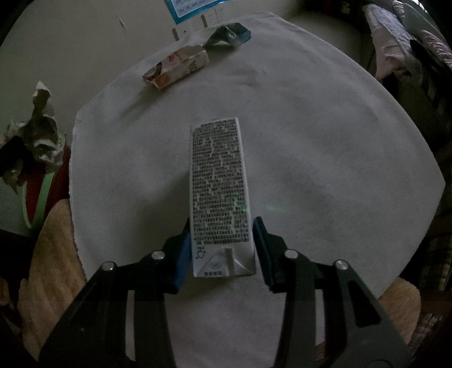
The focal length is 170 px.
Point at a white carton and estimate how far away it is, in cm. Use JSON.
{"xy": [219, 181], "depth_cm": 10.7}
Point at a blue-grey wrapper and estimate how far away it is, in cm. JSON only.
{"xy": [232, 34], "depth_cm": 20.1}
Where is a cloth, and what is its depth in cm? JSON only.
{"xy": [324, 141], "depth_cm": 15.1}
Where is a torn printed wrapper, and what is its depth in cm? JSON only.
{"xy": [175, 67], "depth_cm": 19.6}
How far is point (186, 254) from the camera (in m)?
0.088
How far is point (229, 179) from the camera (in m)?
0.106
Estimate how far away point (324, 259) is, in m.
0.118
